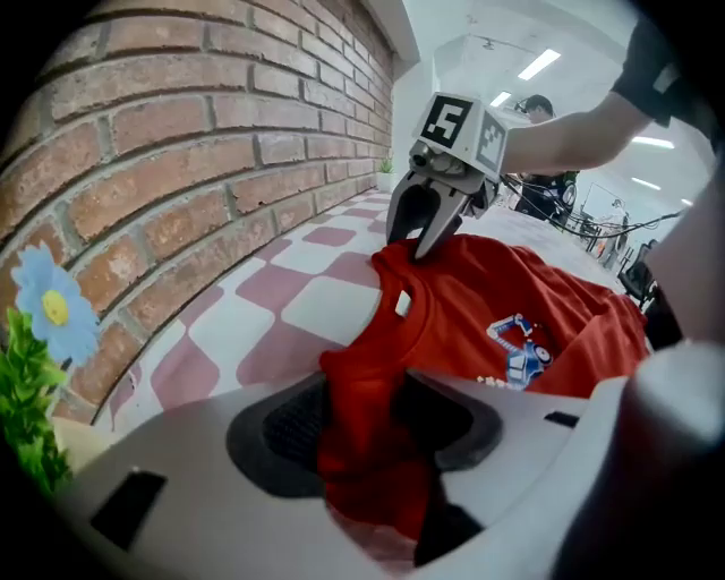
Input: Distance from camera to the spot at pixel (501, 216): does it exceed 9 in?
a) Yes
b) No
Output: a)
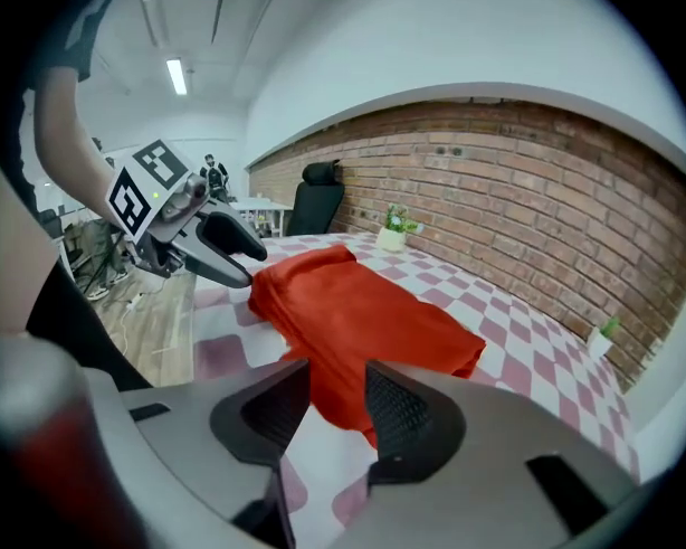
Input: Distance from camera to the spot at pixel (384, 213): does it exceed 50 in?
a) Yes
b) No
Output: b)
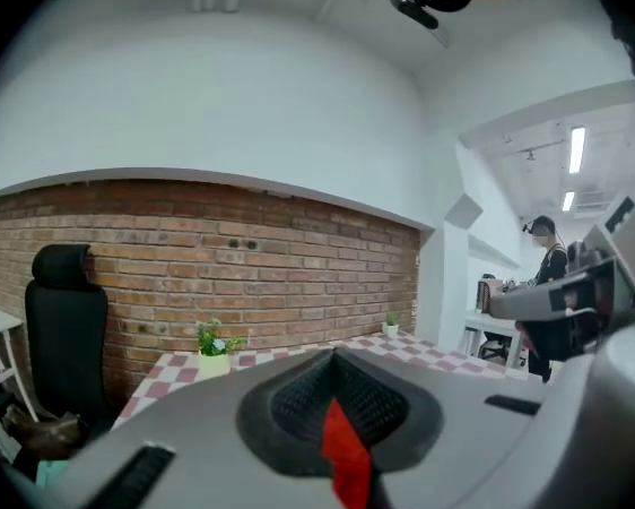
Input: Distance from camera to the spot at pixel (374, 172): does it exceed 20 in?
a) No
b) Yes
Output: b)
